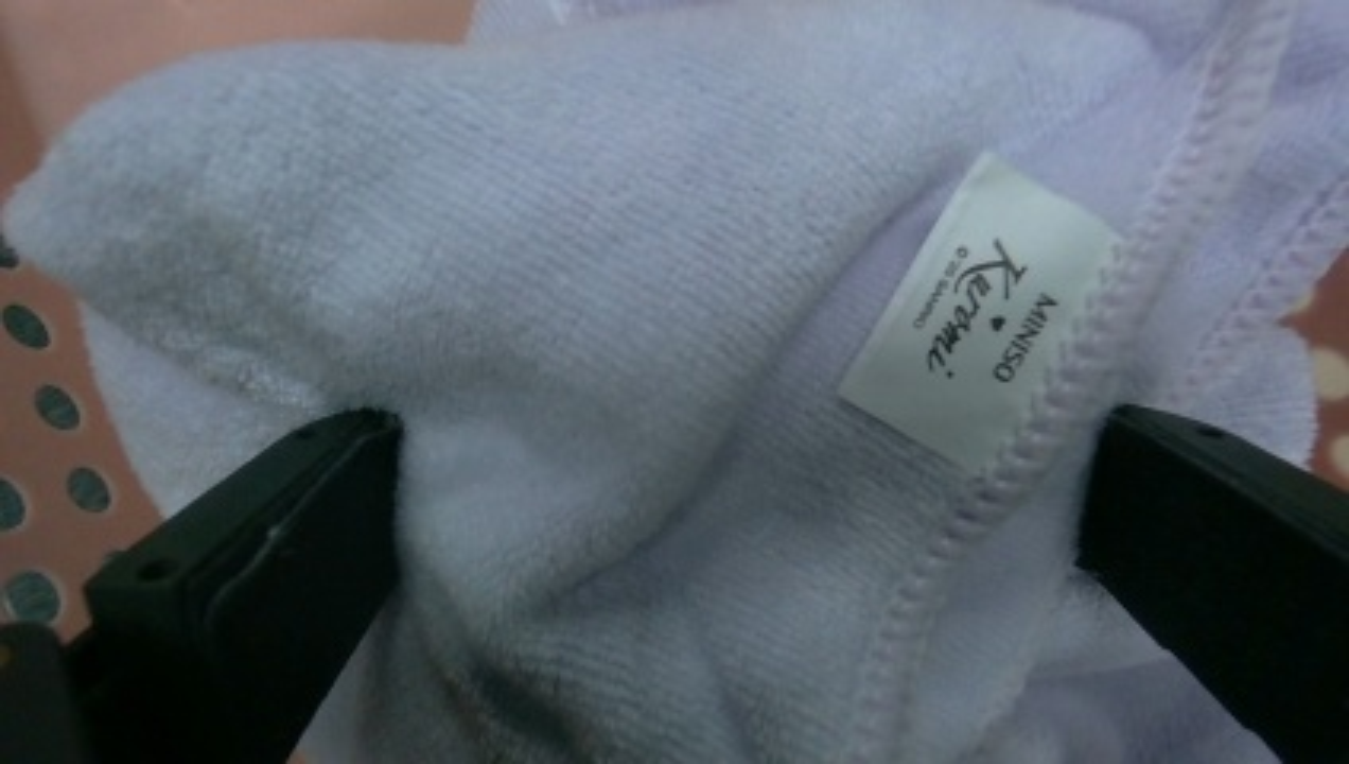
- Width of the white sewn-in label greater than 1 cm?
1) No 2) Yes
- 2
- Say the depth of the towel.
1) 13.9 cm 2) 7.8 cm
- 2
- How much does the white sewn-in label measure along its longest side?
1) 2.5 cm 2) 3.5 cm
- 2
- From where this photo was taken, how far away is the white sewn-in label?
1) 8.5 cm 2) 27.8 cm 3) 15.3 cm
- 1
